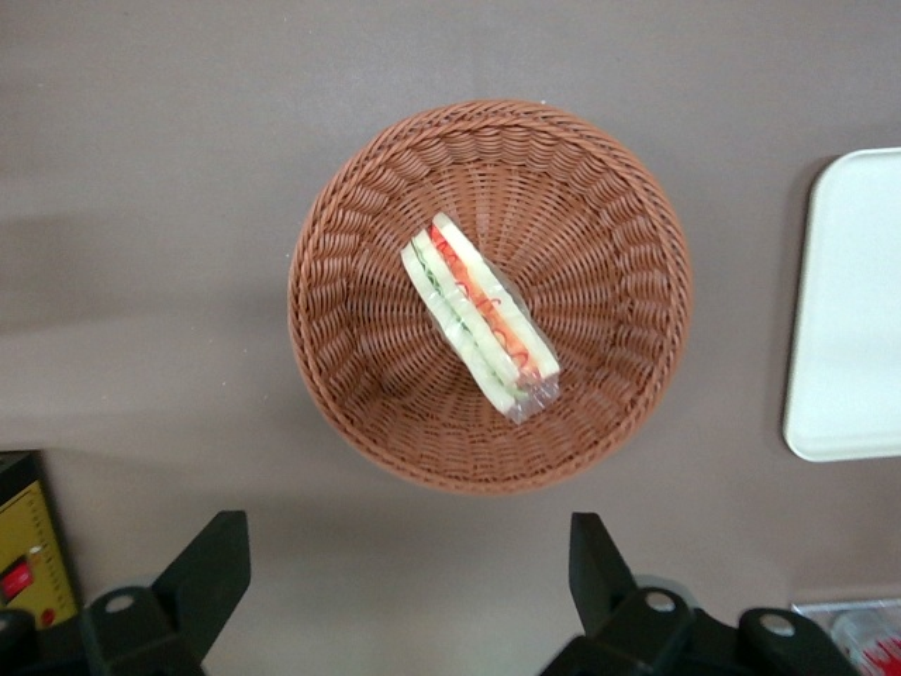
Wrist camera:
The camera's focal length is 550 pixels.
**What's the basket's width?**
approximately 28.7 cm

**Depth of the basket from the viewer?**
approximately 41.2 cm

